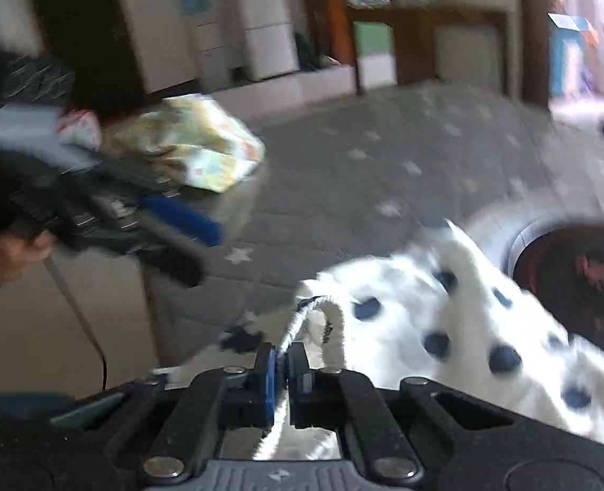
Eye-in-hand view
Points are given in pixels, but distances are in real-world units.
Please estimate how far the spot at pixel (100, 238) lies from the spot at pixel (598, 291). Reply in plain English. Between the spot at pixel (100, 238) and the spot at pixel (598, 291), the distance is 37.3 centimeters.
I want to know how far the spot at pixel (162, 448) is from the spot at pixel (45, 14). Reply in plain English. The spot at pixel (162, 448) and the spot at pixel (45, 14) are 488.5 centimeters apart.
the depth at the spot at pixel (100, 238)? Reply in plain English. The spot at pixel (100, 238) appears at a camera distance of 16.6 centimeters.
